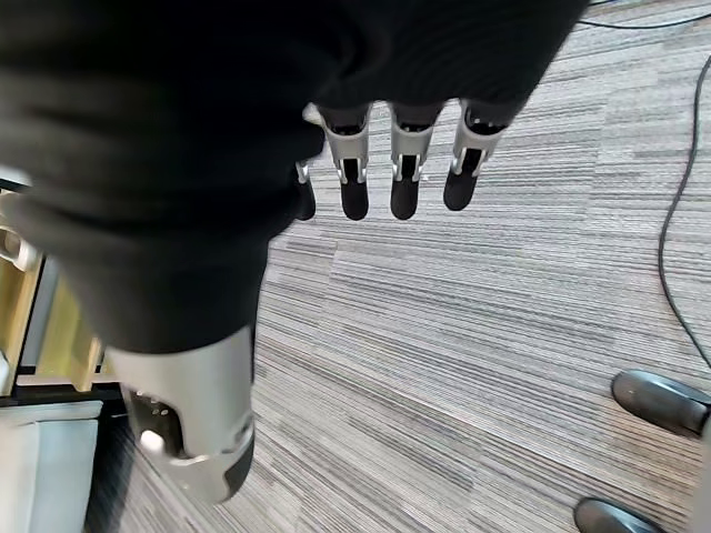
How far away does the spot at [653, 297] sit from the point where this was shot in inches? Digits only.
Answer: 19.4
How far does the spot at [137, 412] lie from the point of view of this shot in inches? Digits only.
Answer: 2.4
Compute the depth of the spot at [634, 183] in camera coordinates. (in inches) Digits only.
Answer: 20.6
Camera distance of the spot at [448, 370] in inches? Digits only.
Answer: 24.9
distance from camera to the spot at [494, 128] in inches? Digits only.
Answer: 4.5
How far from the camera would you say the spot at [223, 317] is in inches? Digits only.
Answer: 2.3
